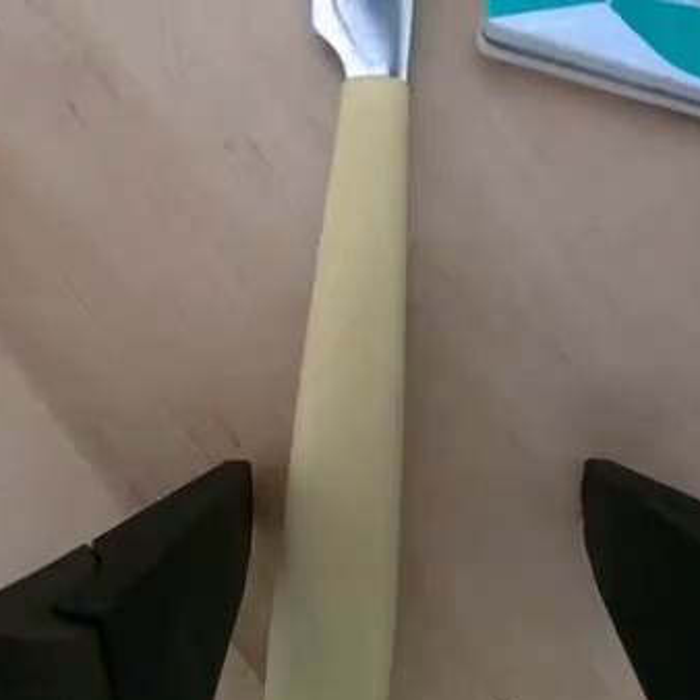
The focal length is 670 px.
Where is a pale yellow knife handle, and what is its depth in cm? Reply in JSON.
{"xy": [336, 593], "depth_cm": 10.0}
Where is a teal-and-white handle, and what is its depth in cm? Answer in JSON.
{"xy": [676, 52], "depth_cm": 9.4}
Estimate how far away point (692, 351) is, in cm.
10.4
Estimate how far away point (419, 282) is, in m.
0.107
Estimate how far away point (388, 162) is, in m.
0.102
